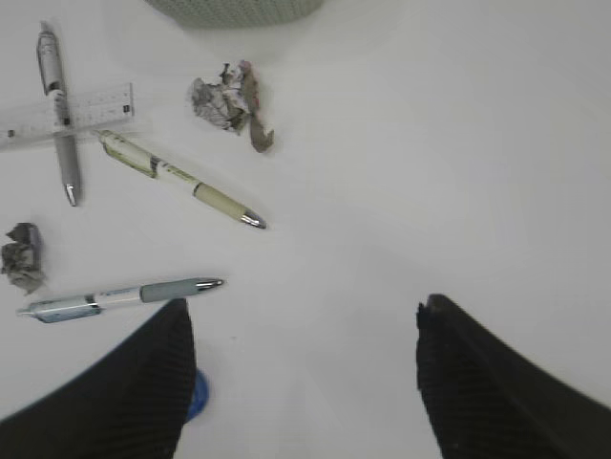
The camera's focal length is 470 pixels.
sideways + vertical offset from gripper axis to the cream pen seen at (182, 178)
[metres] 0.080 m to the left; 0.040 m down
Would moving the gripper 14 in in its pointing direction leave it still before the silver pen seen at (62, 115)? nope
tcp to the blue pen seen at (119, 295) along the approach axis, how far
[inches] 6.7 in
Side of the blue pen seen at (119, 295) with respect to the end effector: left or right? left
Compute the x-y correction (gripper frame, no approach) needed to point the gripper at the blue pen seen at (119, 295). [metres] 0.121 m to the left; 0.110 m down
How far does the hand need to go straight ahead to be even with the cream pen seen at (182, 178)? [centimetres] 20.8 cm
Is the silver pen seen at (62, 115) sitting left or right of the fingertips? left
